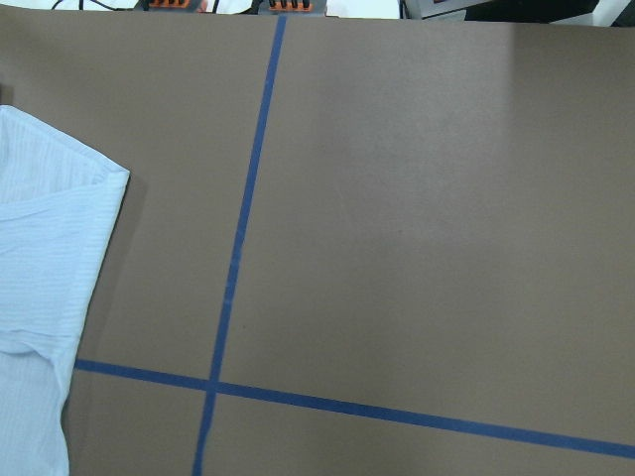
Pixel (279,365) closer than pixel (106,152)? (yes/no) Yes.
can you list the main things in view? a table, blue lines, pale fabric
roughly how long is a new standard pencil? about 19 cm
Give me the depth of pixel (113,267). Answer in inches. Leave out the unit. 18.2
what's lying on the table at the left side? a light-coloured cloth
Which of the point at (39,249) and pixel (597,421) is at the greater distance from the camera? point at (39,249)
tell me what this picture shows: it shows a mostly bare brownish-grey tabletop with crossing blue lines, a piece of pale fabric on the left and some blurry equipment past the far edge.
